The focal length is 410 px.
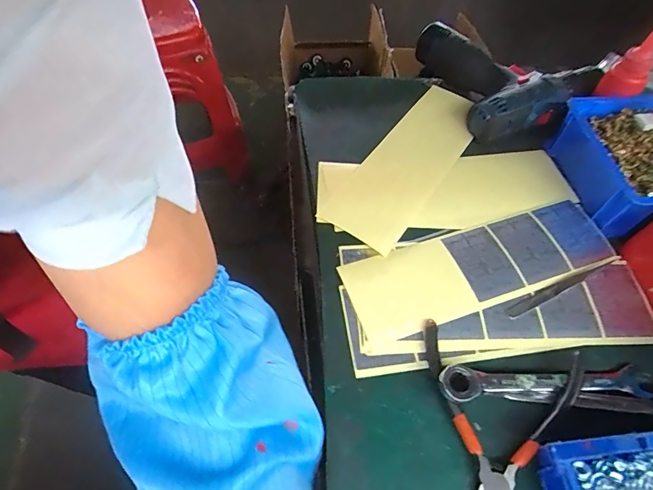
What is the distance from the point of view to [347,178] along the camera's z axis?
1.555 ft

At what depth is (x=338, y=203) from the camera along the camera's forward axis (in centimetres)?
47.2

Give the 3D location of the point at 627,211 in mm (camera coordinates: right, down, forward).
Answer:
(292, -33, 394)

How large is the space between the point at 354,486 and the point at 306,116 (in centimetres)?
39.3

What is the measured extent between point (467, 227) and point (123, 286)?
1.136 feet

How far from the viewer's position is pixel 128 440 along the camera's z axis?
0.700 ft

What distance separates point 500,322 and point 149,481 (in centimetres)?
30.4

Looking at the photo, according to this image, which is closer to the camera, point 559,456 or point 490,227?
point 559,456

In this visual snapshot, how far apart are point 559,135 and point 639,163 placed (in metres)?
0.086

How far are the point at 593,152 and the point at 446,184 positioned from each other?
152mm

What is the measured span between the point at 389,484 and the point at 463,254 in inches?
8.52

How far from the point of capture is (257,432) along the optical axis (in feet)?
0.647

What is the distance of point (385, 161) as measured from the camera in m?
0.475

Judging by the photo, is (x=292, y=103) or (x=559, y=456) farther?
(x=292, y=103)

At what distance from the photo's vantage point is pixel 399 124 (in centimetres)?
49.6

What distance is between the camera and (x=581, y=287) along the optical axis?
38.8 centimetres

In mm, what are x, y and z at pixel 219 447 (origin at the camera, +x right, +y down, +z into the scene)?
(-51, 96, 195)

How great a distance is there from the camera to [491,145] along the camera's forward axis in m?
0.491

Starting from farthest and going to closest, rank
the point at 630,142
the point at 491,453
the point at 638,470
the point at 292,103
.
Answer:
the point at 292,103
the point at 630,142
the point at 491,453
the point at 638,470

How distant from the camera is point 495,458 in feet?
1.021

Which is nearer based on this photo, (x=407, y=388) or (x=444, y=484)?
(x=444, y=484)

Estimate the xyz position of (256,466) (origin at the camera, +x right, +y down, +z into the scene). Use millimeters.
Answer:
(-32, 102, 189)

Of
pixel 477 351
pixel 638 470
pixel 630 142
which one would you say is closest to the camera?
pixel 638 470
